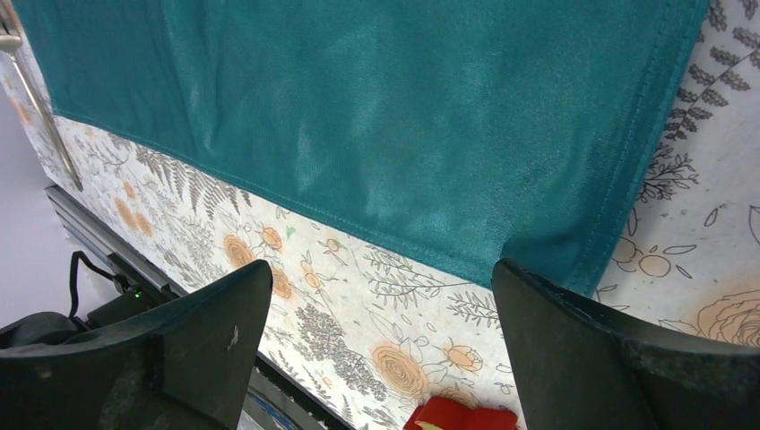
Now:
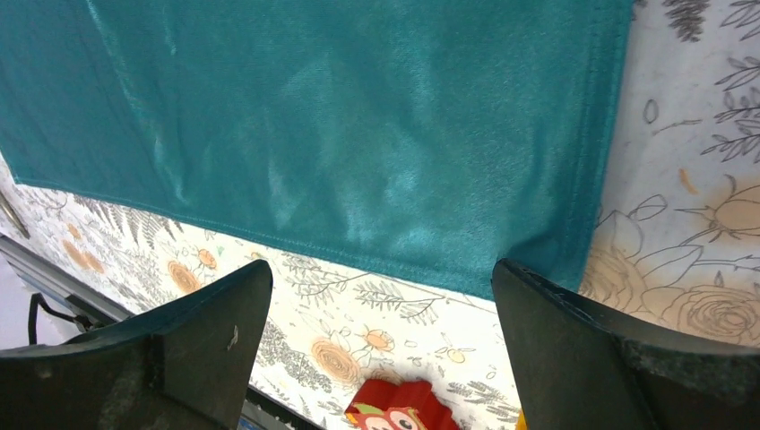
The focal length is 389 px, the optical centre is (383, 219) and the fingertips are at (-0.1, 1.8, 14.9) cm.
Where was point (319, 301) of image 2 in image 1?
[398, 303]
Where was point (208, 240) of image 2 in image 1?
[278, 218]
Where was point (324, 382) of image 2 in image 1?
[378, 389]
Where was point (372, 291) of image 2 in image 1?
[472, 303]
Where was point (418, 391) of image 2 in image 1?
[499, 422]
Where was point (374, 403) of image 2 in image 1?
[440, 424]
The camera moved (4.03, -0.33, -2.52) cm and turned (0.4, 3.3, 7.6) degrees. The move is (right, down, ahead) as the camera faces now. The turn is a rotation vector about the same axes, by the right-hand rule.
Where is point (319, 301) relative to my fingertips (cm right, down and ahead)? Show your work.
Same point in image 1: (398, 303)
Lens distortion: small
Corrected for the turn = (398, 303) rotated by (-0.4, -3.3, -7.6) degrees = (387, 304)
Parallax in x = 387 - 319 = 68 px
Pixels from centre = 387 - 383 = 4 px
Depth = (focal length * move right - pixels from centre * move ahead) / parallax = (389 * 4.03 - 4 * (-2.52)) / 68 = (1567.67 - (-10.08)) / 68 = 1577.75 / 68 = 23.2 cm
Right of the camera = (x - centre x) * depth / focal length = (319 - 383) * 23.2 / 389 = -3.8 cm
Down from the camera = (y - centre y) * depth / focal length = (301 - 219) * 23.2 / 389 = 4.9 cm
From the fingertips = (right, down, depth) - fingertips = (-3.8, 4.9, 23.2) - (-0.1, 1.8, 14.9) = (-3.7, 3.1, 8.3) cm
Between the fingers? no
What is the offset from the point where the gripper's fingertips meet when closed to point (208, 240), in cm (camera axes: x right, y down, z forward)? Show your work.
Same point in image 1: (278, 218)
Lens distortion: small
Corrected for the turn = (278, 218) rotated by (-0.4, -3.3, -7.6) degrees = (255, 236)
Parallax in x = 255 - 208 = 47 px
Pixels from centre = 255 - 383 = -128 px
Depth = (focal length * move right - pixels from centre * move ahead) / parallax = (389 * 4.03 - (-128) * (-2.52)) / 47 = (1567.67 - 322.56) / 47 = 1245.11 / 47 = 26.5 cm
Right of the camera = (x - centre x) * depth / focal length = (208 - 383) * 26.5 / 389 = -11.9 cm
Down from the camera = (y - centre y) * depth / focal length = (240 - 219) * 26.5 / 389 = 1.4 cm
From the fingertips = (right, down, depth) - fingertips = (-11.9, 1.4, 26.5) - (-0.1, 1.8, 14.9) = (-11.8, -0.4, 11.6) cm
Between the fingers? no
